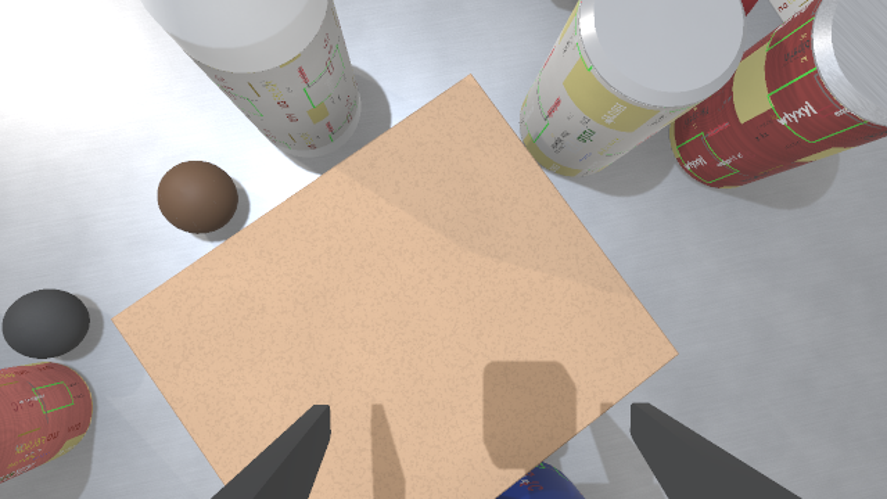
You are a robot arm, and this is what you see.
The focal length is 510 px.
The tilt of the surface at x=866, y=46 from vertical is 90°.
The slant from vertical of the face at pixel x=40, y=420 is 0°.
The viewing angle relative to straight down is 6°.
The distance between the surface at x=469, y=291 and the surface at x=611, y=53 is 0.117 metres.
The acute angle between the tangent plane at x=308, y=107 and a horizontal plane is 90°.
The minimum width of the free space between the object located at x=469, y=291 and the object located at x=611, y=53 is 0.020 metres.
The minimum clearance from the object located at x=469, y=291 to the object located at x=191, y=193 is 0.021 metres.
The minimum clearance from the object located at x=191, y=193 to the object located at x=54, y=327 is 0.064 metres.
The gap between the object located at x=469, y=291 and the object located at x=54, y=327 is 0.039 metres.
